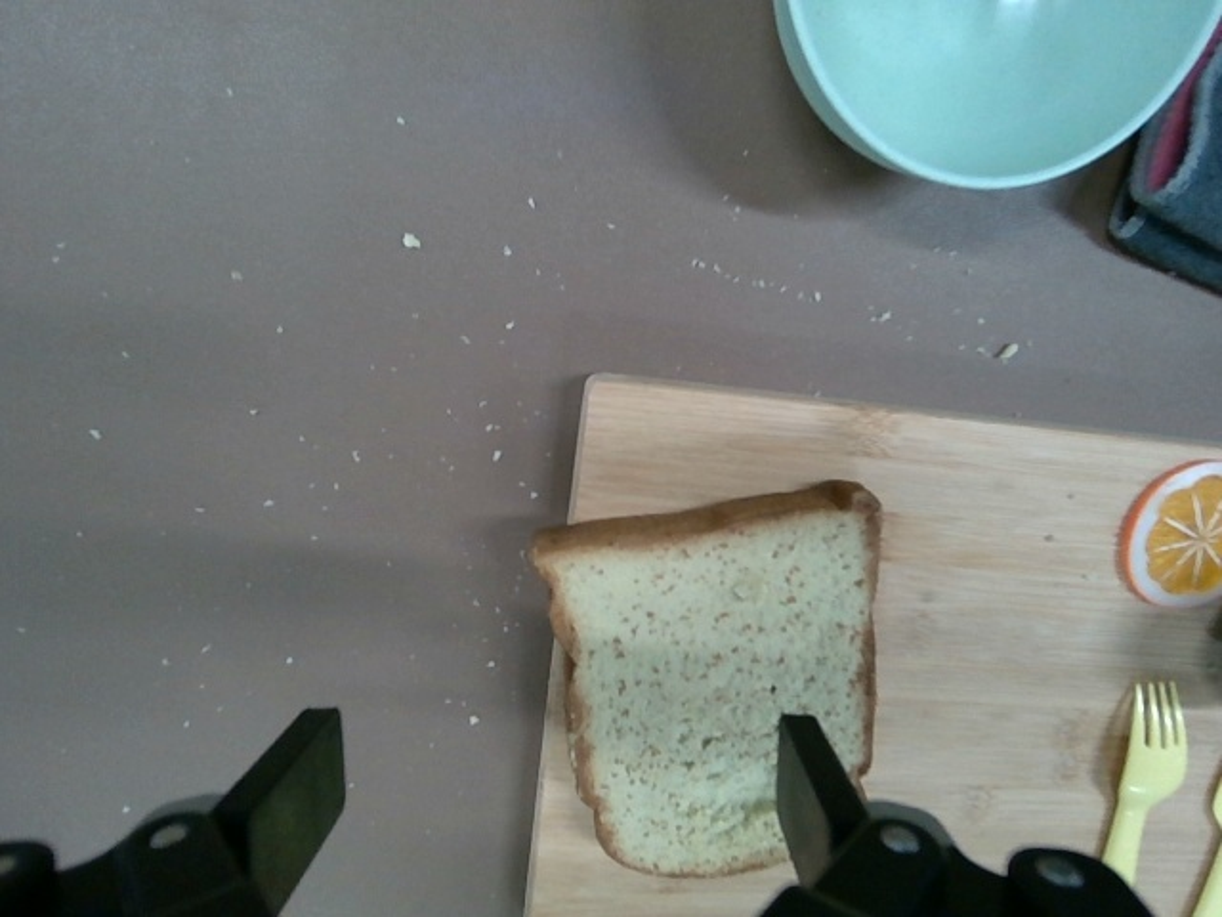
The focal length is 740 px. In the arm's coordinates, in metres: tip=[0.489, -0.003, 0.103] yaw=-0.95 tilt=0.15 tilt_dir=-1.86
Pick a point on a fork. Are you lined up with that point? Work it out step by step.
Fork: pixel (1140, 765)
Going straight down, the gripper lands at: (556, 592)
Gap right in the image ≈ 0.227 m
Gap up in the image ≈ -0.090 m
Image right, in the arm's axes = (cos(yaw), sin(yaw)) = (cos(-0.95), sin(-0.95)) = (0.582, -0.813)
Image up, in the arm's axes = (-sin(yaw), cos(yaw)) = (0.813, 0.582)
Move = gap right × image right + gap up × image up = 0.227 × (0.582, -0.813) + (-0.090) × (0.813, 0.582) = (0.059, -0.237) m
Target = tip + move = (0.489, -0.003) + (0.059, -0.237) = (0.548, -0.240) m
Distance to move = √(0.059² + (-0.237)²) = 0.244 m
Lined up (within 0.02 m)? 0.244 ≥ 0.02, so no
